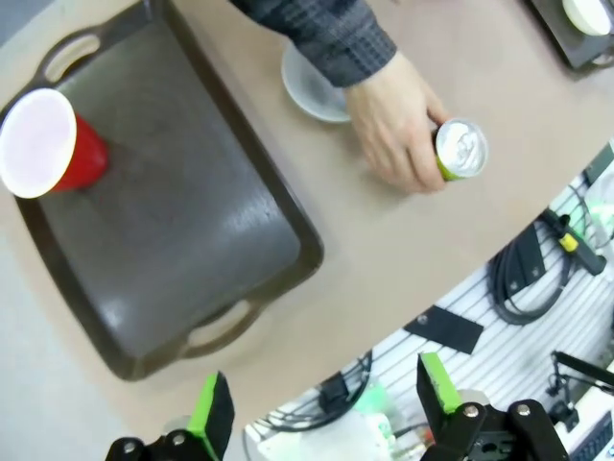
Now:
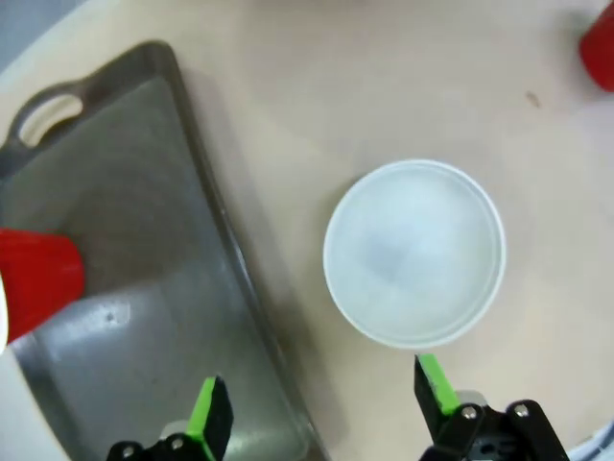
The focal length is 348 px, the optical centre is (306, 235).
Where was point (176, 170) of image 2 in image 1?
[177, 67]
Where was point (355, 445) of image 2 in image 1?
[335, 238]
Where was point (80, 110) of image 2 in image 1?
[97, 48]
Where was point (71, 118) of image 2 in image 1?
[90, 54]
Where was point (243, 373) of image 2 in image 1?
[240, 190]
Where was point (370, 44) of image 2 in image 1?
out of view
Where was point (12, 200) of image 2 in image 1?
hidden
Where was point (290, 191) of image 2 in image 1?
[253, 67]
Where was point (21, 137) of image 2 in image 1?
[46, 74]
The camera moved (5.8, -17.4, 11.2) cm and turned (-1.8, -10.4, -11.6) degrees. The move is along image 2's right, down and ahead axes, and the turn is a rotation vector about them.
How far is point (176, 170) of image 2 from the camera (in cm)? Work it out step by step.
Same point in image 1: (177, 67)
Lens distortion: too large to triangulate
Depth ≈ 24.9 cm
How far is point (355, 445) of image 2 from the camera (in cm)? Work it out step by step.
Same point in image 1: (335, 238)
Lens distortion: too large to triangulate
Depth ≈ 25.9 cm
